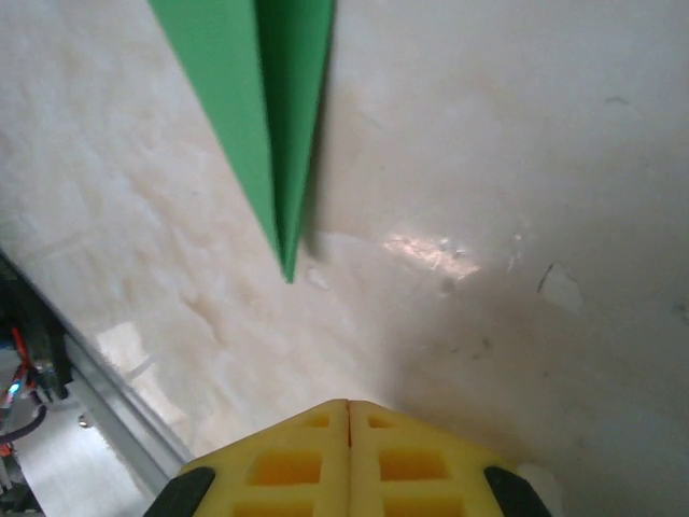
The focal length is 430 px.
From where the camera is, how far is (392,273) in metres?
0.088

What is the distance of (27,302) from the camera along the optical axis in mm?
302

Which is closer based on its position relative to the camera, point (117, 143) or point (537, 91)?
point (537, 91)

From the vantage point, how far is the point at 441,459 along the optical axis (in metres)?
0.069

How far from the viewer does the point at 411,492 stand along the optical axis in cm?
5.9

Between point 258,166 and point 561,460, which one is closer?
point 561,460

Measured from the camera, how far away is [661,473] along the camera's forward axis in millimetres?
65

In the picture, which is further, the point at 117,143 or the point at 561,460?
the point at 117,143

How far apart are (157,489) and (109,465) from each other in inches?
3.61

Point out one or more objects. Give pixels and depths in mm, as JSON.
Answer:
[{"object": "rail", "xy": [108, 397], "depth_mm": 258}]

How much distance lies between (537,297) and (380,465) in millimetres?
38

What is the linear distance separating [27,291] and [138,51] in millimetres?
263

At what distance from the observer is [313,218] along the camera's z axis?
0.324 feet

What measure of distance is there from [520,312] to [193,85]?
0.096 m

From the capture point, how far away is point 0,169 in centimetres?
26.8

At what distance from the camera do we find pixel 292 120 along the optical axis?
0.088 m

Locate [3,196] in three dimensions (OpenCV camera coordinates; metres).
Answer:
(-0.232, -0.045, 0.284)

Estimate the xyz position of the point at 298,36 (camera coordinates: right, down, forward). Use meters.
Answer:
(-0.009, -0.045, 0.083)
